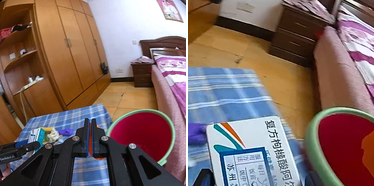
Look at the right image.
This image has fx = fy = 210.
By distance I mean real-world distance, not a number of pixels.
distance the point at <344, 49> and the point at <289, 165>
4.7 feet.

So how much further back is the point at <344, 49> than the point at <300, 136>, then?
0.6 feet.

Looking at this photo, what's the depth of the point at <337, 42>?
5.0 feet.

